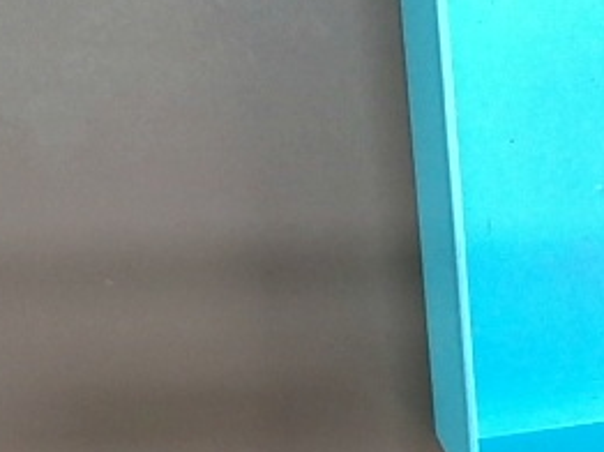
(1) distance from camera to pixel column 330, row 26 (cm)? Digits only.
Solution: 55
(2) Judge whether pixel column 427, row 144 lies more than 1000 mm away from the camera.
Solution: no
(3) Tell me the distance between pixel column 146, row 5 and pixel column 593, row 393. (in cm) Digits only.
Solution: 37
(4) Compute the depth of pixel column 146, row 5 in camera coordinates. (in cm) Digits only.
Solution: 53
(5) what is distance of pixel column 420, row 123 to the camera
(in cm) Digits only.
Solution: 53
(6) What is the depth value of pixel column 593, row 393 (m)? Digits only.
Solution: 0.60
